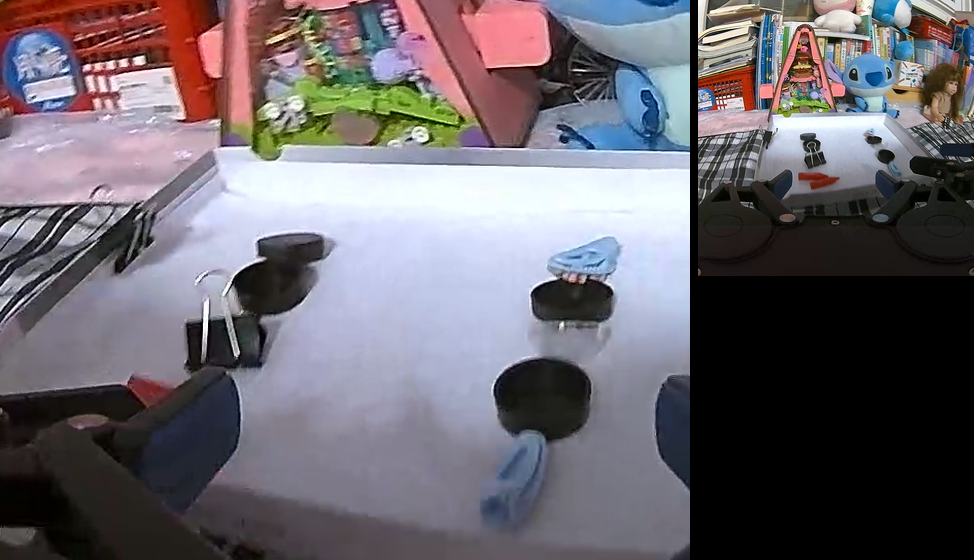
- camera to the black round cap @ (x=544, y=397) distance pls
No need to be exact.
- ~25 cm
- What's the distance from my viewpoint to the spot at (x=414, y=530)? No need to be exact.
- ~19 cm
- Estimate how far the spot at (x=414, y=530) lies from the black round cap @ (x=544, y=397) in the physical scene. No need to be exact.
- ~8 cm
